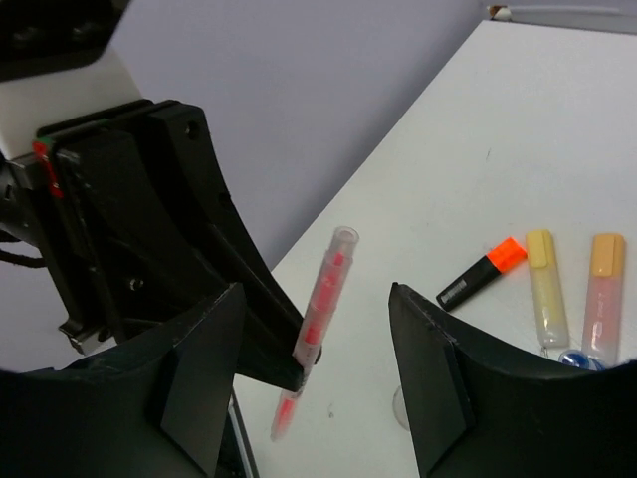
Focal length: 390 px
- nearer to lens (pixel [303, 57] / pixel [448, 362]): pixel [448, 362]
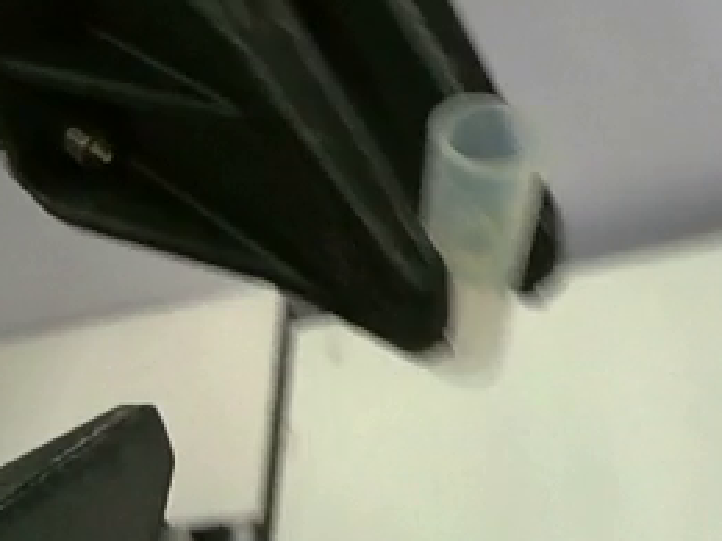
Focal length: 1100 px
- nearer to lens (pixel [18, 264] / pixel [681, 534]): pixel [681, 534]
